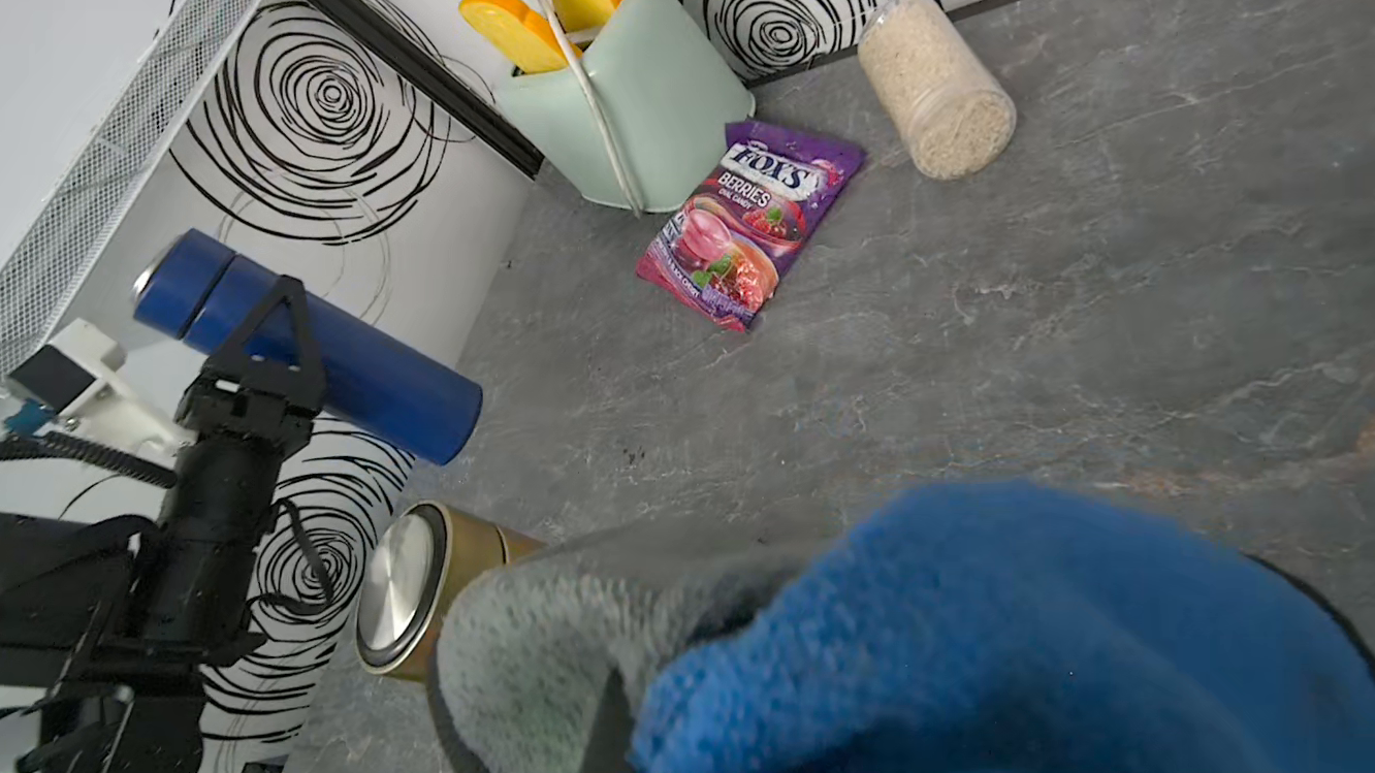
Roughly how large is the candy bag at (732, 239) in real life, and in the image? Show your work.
Physical span ≈ 16.1 cm
Opposite edges: (688, 305), (804, 132)
Span in pixels = √((804 − 688)² + (305 − 132)²) = 208 px
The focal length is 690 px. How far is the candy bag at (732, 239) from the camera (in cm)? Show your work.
Depth = focal length × physical span ÷ span in pixels = 690 × 16.1 ÷ 208 = 53.4 cm
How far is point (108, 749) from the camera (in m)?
0.346
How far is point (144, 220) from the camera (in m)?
0.682
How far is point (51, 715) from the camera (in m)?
0.345
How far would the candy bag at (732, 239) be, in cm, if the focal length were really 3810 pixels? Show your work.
Depth = focal length × physical span ÷ span in pixels = 3810 × 16.1 ÷ 208 = 294.9 cm
